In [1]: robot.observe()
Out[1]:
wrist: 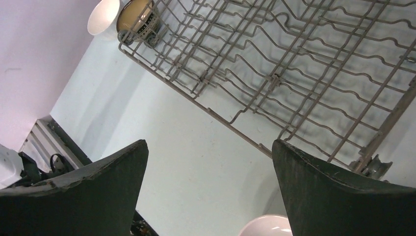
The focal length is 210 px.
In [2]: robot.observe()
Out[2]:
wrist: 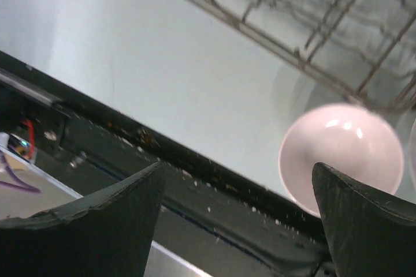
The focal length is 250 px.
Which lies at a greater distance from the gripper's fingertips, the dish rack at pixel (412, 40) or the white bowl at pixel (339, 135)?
the dish rack

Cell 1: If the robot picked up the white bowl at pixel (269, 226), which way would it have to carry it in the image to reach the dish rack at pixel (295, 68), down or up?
up

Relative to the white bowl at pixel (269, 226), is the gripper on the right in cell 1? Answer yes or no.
no

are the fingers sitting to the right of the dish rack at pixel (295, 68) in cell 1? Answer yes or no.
no

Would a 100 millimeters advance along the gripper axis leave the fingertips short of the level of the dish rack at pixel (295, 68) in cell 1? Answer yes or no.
yes

